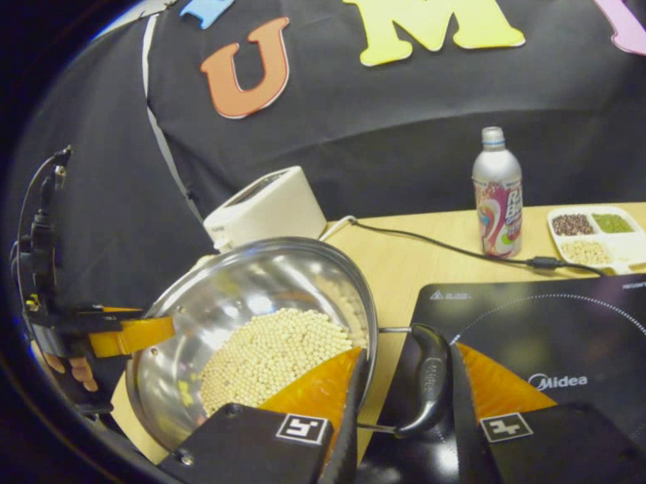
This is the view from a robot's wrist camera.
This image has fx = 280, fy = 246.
- How far into the scene is the surface at (585,155), counting from the camera?
- 33.3 centimetres
- Range to the surface at (317,165)?
- 66.3 centimetres
- What's the depth to the surface at (449,174)?
- 54.2 centimetres
- distance the surface at (317,165) and the surface at (462,97)
- 38.9 centimetres
- What depth does the camera see the surface at (301,413) at?
- 7.8 centimetres
- In terms of distance to the camera, which is greater: the surface at (548,407) or the surface at (289,399)?
- the surface at (289,399)
- Would you say the surface at (462,97) sits under 90 centimetres away from the camera? Write 1 for yes and 0 for no.
- 1
- Give the 3D distance separating the surface at (548,407) and the surface at (585,155).
- 61.3 centimetres
